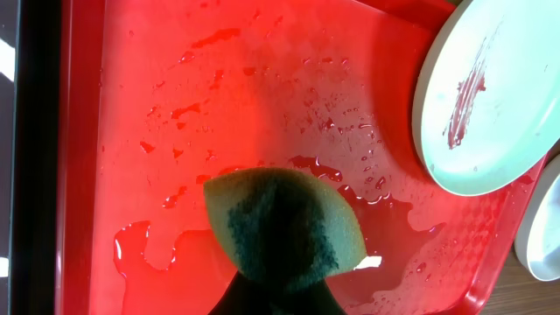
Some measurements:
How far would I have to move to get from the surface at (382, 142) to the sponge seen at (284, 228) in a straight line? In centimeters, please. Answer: 17.2 centimeters
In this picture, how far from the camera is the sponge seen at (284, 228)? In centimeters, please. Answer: 7.1 centimeters
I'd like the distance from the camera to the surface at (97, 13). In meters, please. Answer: 0.134 meters
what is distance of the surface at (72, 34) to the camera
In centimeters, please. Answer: 12.7 centimeters
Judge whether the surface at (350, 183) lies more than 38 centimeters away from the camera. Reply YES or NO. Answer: NO
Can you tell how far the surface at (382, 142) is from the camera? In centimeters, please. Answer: 22.1 centimeters
